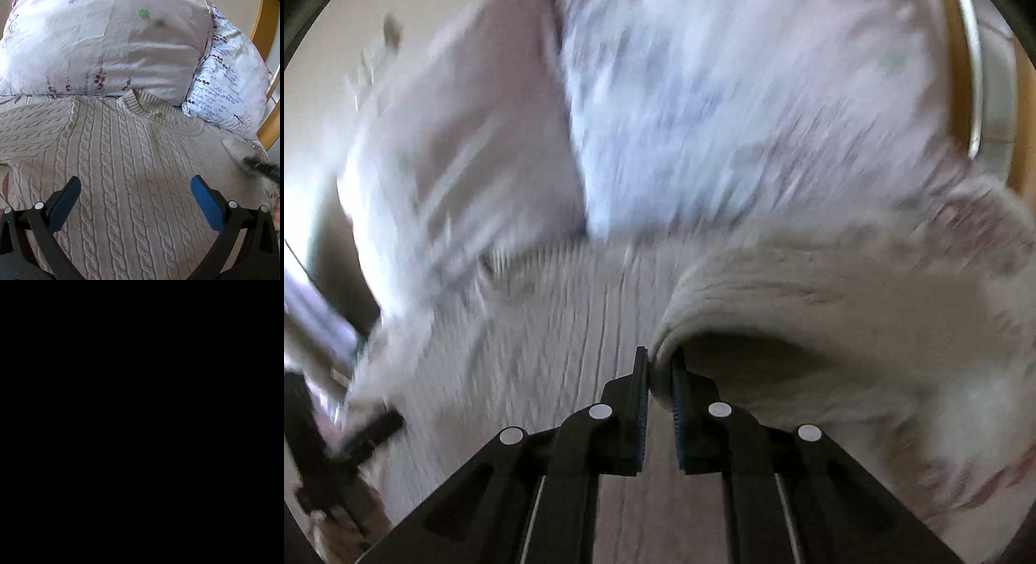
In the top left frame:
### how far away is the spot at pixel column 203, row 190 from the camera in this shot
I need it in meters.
Approximately 0.085 m.

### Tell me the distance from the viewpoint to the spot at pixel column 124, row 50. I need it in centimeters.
Approximately 19.4 cm.

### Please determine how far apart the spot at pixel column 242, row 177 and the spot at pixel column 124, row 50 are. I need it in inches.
Approximately 14.2 in.

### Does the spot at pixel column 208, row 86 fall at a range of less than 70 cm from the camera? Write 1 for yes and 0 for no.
1

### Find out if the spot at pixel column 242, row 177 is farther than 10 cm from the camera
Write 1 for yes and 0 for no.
1

